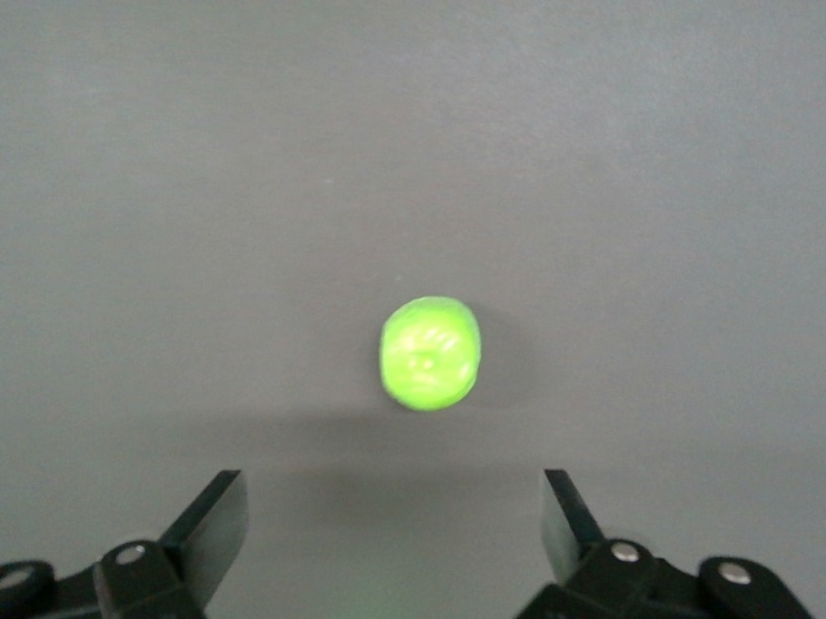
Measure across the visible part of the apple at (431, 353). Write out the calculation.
Real size: about 6.4 cm
Edges: (380, 353), (482, 353)
Size in pixels = 482 - 380 = 102 px
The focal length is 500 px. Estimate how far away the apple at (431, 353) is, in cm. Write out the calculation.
Distance from the camera = focal length * real size / size in pixels = 500 * 6.4 / 102 = 31.4 cm
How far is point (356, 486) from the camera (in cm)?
39.1
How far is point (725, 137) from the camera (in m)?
0.34
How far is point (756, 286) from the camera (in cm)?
34.8
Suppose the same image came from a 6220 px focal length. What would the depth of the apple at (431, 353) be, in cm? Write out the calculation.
Distance from the camera = focal length * real size / size in pixels = 6220 * 6.4 / 102 = 390.3 cm
